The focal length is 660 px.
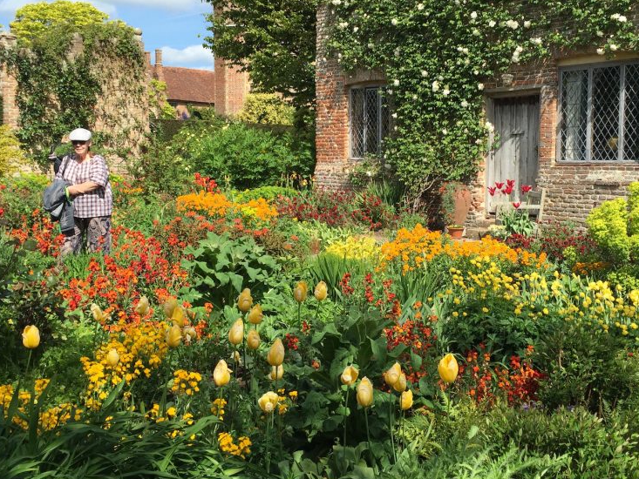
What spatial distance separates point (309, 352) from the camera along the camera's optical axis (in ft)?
12.3

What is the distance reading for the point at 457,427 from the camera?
3.38 meters

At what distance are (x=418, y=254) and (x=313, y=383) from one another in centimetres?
355

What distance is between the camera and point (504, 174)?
11.7 meters

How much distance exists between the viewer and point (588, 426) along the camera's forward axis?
3045 millimetres

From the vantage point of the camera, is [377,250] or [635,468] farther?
[377,250]

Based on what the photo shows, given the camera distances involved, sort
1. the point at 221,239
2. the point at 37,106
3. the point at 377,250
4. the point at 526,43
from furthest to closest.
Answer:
the point at 37,106
the point at 526,43
the point at 377,250
the point at 221,239

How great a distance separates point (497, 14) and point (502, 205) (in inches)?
130

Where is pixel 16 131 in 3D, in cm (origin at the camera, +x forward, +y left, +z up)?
(1525, 689, 248)

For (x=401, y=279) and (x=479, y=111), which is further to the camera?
(x=479, y=111)

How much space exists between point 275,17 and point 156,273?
42.1ft

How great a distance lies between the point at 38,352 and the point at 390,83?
9584 millimetres

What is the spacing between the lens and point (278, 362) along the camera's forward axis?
2.89 meters

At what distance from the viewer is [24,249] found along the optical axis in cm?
432

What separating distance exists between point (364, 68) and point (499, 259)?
7.68 m

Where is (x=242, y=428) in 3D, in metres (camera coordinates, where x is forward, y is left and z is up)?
(3.30, 0.37, -0.92)

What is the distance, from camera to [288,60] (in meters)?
17.5

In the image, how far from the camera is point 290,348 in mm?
4061

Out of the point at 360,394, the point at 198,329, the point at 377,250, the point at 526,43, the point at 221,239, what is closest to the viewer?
the point at 360,394

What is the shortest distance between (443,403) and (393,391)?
0.46 meters

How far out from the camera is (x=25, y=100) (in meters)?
15.2

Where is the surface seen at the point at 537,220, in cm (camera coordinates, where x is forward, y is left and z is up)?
(1091, -367, 31)

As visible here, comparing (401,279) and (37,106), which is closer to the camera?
(401,279)
